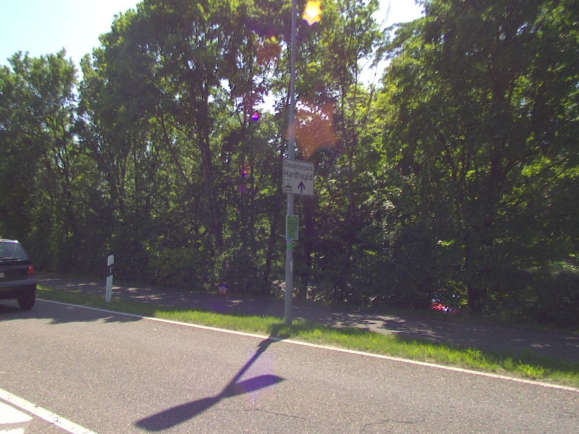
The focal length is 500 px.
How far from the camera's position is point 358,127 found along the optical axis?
17.0 metres

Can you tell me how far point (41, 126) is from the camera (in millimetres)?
24526

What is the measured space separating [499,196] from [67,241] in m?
20.5

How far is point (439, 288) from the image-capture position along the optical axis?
14163 millimetres

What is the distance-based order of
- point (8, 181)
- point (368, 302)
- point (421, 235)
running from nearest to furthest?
point (421, 235), point (368, 302), point (8, 181)

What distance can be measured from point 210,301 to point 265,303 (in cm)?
154

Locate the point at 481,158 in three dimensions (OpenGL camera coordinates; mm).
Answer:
(4813, 1433, -13399)

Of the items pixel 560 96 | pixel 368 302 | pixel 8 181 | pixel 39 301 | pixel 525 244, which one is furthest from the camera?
pixel 8 181

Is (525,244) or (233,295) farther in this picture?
(233,295)

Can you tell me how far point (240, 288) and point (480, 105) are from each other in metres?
8.83

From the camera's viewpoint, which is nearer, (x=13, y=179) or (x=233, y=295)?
(x=233, y=295)

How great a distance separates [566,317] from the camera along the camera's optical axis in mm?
10634

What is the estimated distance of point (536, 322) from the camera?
11.1 m

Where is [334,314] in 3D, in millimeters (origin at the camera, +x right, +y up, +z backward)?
(1020, -2195, -11690)

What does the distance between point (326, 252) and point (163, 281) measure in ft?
20.2

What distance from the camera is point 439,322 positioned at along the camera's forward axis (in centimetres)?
1092

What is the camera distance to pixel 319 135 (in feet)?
51.7

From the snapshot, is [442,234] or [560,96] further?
[442,234]

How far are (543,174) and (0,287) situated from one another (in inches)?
484

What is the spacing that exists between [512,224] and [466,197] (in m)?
1.08

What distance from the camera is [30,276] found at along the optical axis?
8.23 metres

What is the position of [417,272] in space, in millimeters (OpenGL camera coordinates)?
(3064, -1333, -12612)

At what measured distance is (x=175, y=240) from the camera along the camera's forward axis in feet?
63.5
